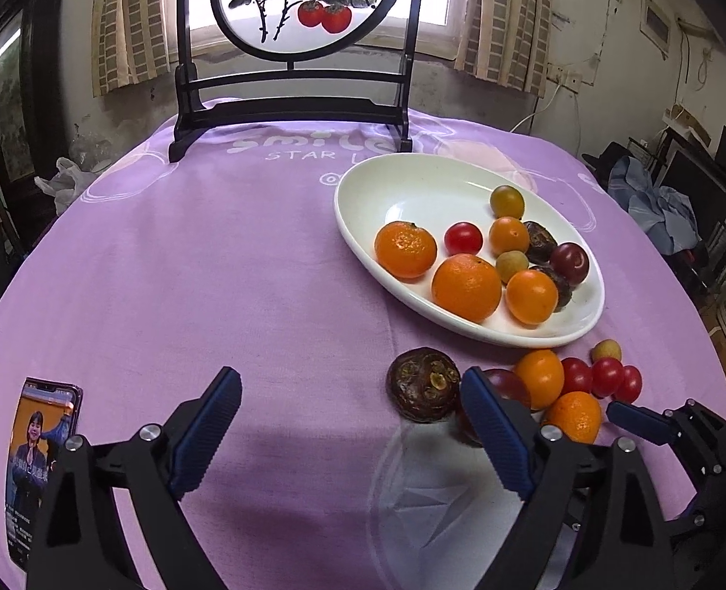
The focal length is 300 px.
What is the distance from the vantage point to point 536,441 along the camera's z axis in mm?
68

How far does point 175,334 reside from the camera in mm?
168

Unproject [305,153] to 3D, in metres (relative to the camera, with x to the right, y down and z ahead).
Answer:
(-0.070, -0.177, 0.341)

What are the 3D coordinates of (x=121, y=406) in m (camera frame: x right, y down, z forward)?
(-0.145, 0.069, 0.129)

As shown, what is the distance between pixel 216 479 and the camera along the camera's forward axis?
118 millimetres

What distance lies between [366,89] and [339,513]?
1.11 m

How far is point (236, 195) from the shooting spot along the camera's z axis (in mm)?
275

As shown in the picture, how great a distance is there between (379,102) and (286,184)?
2.789ft

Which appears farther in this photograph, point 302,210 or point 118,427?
point 302,210

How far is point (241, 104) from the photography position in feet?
1.22

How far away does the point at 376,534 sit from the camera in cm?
11.1

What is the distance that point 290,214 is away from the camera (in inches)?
10.24

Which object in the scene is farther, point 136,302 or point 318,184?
point 318,184

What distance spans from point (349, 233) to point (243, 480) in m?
0.16

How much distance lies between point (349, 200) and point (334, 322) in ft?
0.35

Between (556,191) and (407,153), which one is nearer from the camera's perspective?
(407,153)

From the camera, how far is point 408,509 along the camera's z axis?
12.1 centimetres
